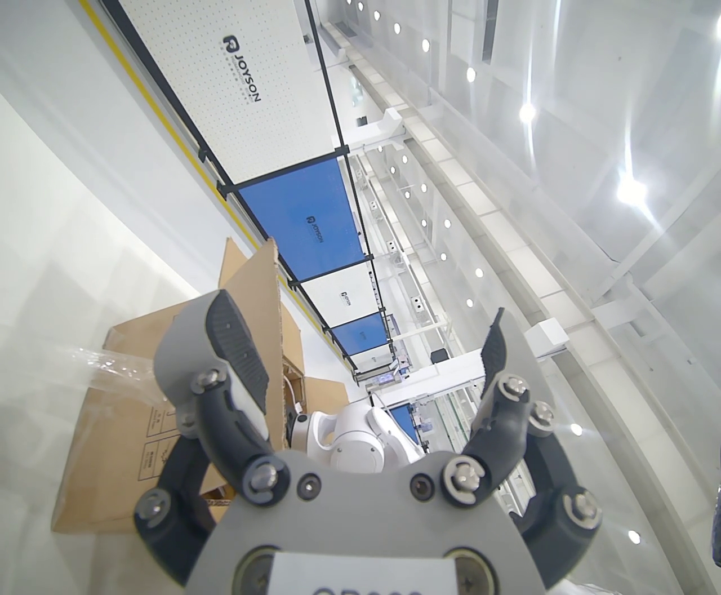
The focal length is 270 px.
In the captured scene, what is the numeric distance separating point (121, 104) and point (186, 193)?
56.1cm

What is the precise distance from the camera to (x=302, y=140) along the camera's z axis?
2196 millimetres

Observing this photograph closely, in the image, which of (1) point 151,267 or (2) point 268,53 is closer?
(1) point 151,267

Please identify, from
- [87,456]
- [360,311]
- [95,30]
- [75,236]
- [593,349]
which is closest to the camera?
[87,456]

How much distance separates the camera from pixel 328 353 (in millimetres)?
4631

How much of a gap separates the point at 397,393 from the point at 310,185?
6.19 metres

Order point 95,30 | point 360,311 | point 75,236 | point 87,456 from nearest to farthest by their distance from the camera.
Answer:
point 87,456 → point 75,236 → point 95,30 → point 360,311

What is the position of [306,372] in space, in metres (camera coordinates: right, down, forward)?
(-0.725, 0.894, 3.186)

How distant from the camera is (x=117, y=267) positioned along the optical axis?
0.39 meters

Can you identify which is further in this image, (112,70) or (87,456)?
(112,70)

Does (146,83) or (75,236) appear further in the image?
(146,83)

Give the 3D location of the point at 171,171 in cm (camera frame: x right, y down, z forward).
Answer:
(-126.2, -81.1, 166.6)

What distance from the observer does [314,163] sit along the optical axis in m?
2.38

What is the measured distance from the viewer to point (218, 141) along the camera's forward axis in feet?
6.67

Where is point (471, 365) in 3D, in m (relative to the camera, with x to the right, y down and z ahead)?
(2.787, 1.824, 7.208)

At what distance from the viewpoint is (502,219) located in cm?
797.9

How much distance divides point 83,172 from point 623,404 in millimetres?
8884

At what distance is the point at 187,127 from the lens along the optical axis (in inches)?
75.00

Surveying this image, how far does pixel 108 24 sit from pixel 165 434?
239.9cm

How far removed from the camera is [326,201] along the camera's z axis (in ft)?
8.97

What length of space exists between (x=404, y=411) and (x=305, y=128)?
722.4cm

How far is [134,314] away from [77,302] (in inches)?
3.25

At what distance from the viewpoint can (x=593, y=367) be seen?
6144mm
